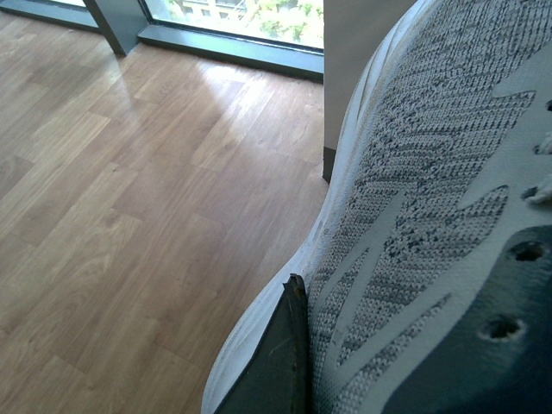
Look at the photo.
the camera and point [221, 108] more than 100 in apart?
no
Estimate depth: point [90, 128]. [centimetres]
116.9
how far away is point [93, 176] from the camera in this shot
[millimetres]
1048
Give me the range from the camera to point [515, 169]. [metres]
0.069
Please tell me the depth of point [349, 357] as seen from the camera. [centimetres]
6.7
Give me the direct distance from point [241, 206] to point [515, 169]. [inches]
33.7
